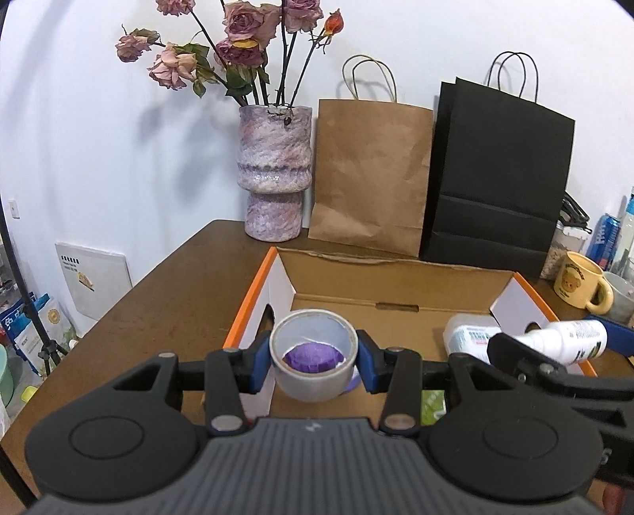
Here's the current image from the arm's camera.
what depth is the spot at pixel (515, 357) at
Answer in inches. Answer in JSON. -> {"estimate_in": 4.7}
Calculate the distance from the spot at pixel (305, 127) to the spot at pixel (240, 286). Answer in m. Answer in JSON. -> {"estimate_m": 0.282}
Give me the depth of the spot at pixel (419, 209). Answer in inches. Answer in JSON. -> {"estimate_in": 20.0}
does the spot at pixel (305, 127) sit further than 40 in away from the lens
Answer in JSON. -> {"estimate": false}
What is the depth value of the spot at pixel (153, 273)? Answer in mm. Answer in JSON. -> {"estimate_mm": 420}
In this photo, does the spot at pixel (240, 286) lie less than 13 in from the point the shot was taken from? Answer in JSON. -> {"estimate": false}
